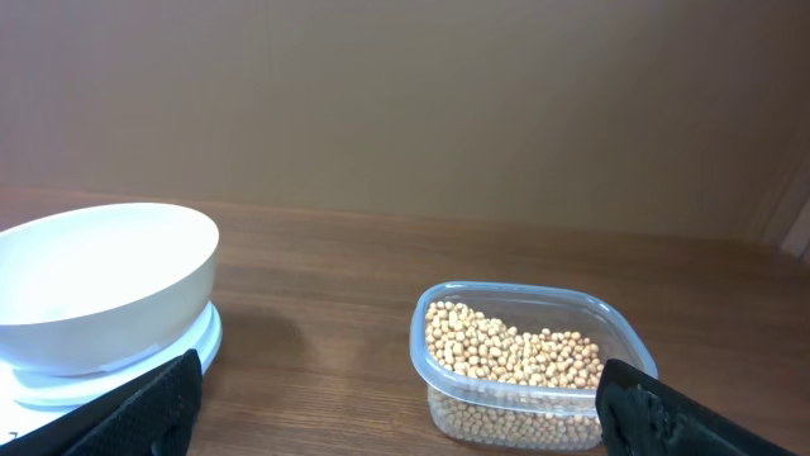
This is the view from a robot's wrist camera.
To aim the arm at the white kitchen scale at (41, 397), jog it 23.1 centimeters to the left and 13.5 centimeters down.
Only counting the approach direction, the white bowl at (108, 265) is forward of the fingertip plane by 24.2 centimeters.
The left/right displacement of the white bowl relative to the tool tip is 26.2 centimeters to the left.
The approach depth from the fingertips to the white kitchen scale is about 11.8 centimeters.
